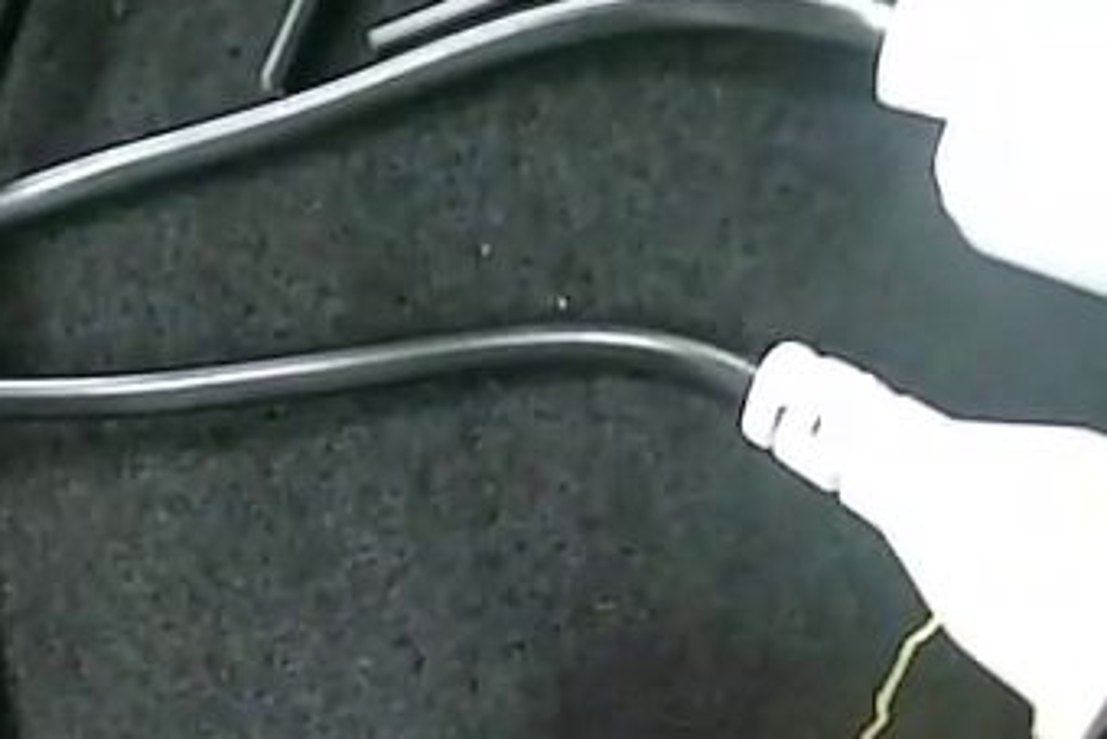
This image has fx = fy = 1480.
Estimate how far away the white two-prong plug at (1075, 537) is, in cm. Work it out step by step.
True size ≈ 2.1 cm
Endpoints: (1032, 703), (1102, 435)
Size in pixels = √((1102 - 1032)² + (703 - 435)²) = 277 px
Depth = focal length × true size / size in pixels = 1480 × 2.1 / 277 = 11.2 cm
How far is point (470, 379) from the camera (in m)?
0.143
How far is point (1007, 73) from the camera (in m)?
0.110
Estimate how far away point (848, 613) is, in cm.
13.0
